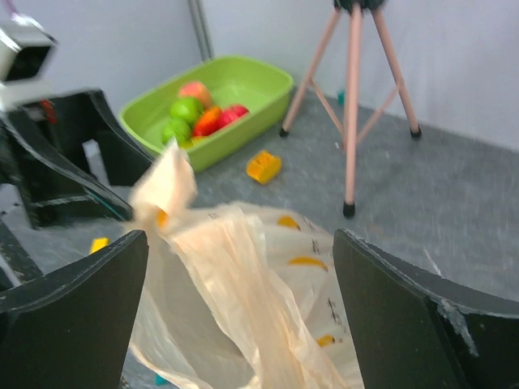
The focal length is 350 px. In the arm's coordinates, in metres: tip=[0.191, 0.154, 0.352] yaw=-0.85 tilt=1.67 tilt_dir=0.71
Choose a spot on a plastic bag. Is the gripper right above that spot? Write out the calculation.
Plastic bag: pixel (241, 327)
Where the gripper would land: (273, 354)
Gap right in the image ~ -0.020 m
Gap up in the image ~ 0.012 m
Image right, in the arm's axes = (cos(yaw), sin(yaw)) = (cos(-0.85), sin(-0.85)) = (0.660, -0.751)
Image up, in the arm's axes = (-sin(yaw), cos(yaw)) = (0.751, 0.660)
Move = gap right * image right + gap up * image up = -0.020 * (0.660, -0.751) + 0.012 * (0.751, 0.660) = (-0.004, 0.023) m
New position = tip + move = (0.191, 0.154) + (-0.004, 0.023) = (0.187, 0.177) m
Distance to move = sqrt((-0.004)**2 + 0.023**2) = 0.023 m
Lined up (within 0.02 m)? 0.023 >= 0.02, so no
